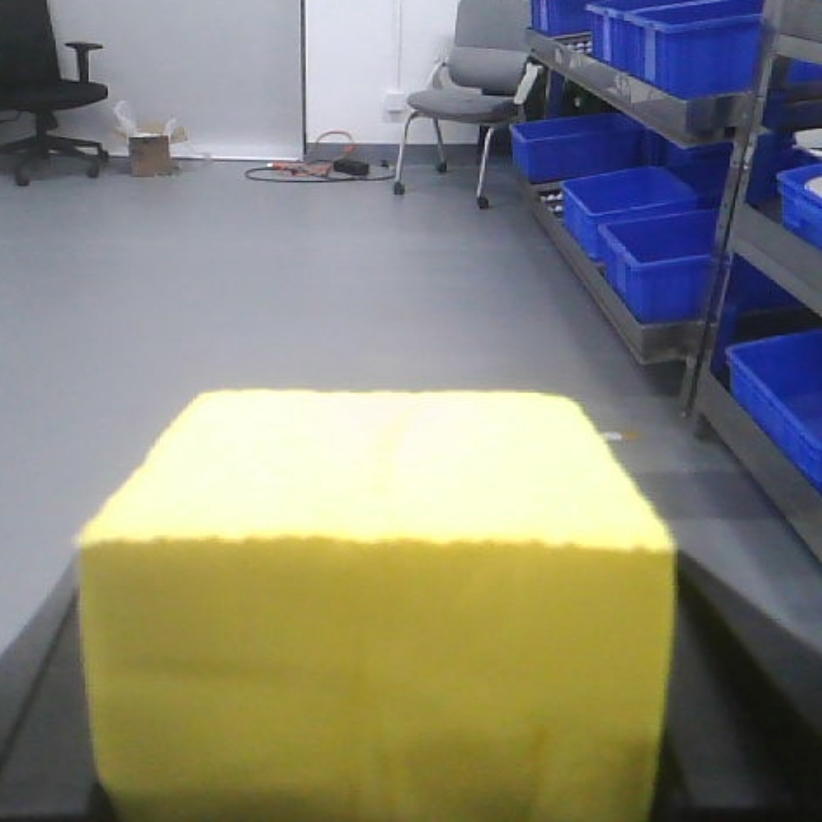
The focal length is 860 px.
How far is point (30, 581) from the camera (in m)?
1.601
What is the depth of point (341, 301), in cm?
289.6
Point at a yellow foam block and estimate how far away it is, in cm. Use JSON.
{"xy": [377, 598], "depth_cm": 7.2}
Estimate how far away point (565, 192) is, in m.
2.839
